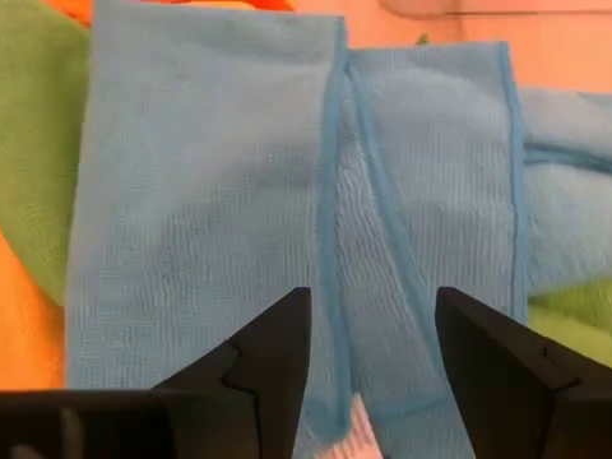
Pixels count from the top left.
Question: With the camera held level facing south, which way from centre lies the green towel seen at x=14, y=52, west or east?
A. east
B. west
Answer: A

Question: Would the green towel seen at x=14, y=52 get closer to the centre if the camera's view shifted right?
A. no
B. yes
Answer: A

